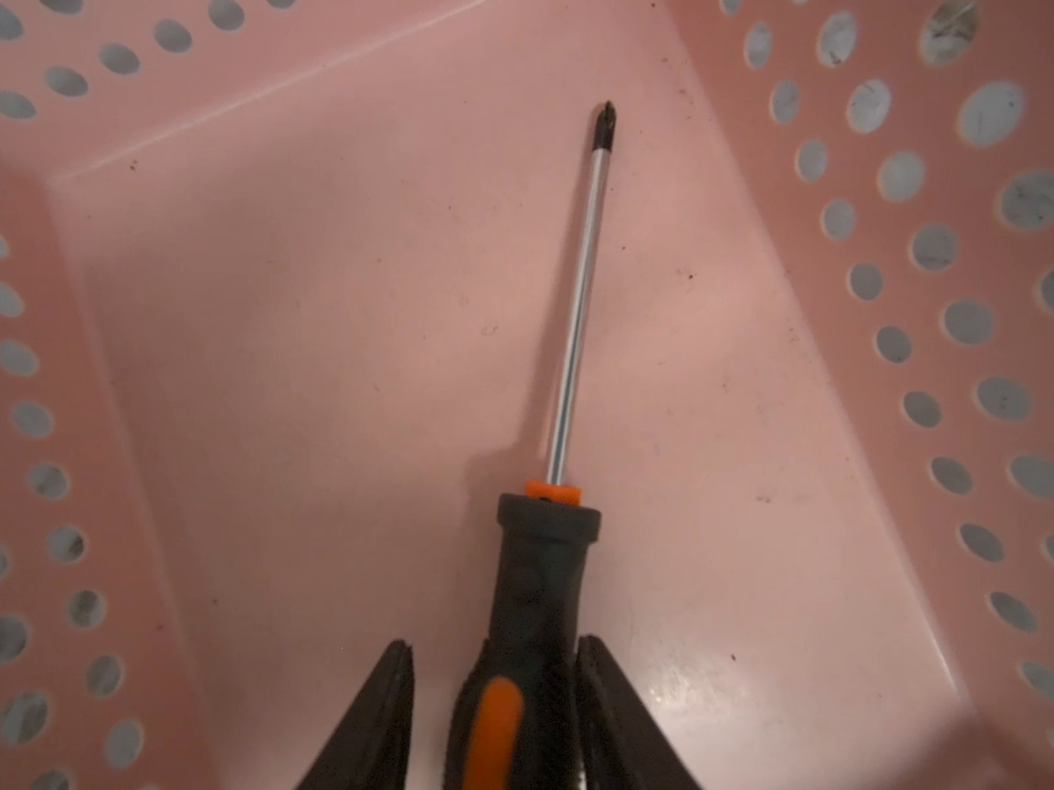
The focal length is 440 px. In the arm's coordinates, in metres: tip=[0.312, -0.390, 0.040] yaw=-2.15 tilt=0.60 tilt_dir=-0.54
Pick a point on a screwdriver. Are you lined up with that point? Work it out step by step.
Screwdriver: at (512, 725)
Going straight down, the gripper lands at: (491, 666)
Offset right in the picture ≈ 0.004 m
Offset up in the picture ≈ -0.004 m
Picture right, in the arm's axes = (cos(yaw), sin(yaw)) = (cos(-2.15), sin(-2.15)) = (-0.547, -0.837)
Picture up, in the arm's axes = (-sin(yaw), cos(yaw)) = (0.837, -0.547)
Move = offset right × picture right + offset up × picture up = 0.004 × (-0.547, -0.837) + (-0.004) × (0.837, -0.547) = (-0.006, -0.001) m
Goal = tip + move = (0.312, -0.390) + (-0.006, -0.001) = (0.306, -0.391) m
Distance to move = √((-0.006)² + (-0.001)²) = 0.006 m
Lined up (within 0.02 m)? 0.006 < 0.02, so yes
